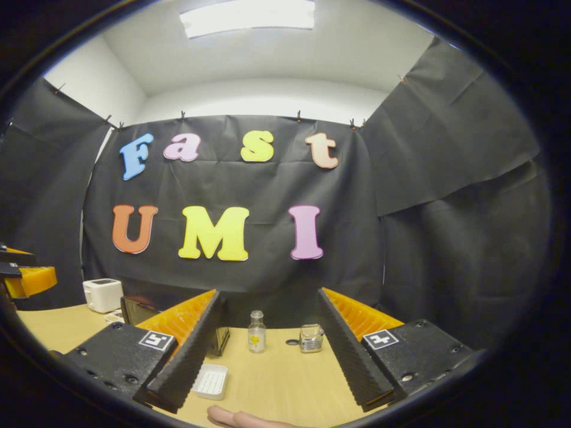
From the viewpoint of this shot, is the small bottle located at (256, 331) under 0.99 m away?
Yes.
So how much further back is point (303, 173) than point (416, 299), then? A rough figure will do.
0.42 m.
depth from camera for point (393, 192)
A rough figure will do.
0.87 m.
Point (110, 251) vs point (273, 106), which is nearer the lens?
Point (110, 251).
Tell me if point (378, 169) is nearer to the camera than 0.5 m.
No.
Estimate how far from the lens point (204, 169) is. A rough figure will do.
0.95 m.
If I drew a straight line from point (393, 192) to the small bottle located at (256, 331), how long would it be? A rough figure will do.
0.93 m.
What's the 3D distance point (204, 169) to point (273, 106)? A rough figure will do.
1.05 m.
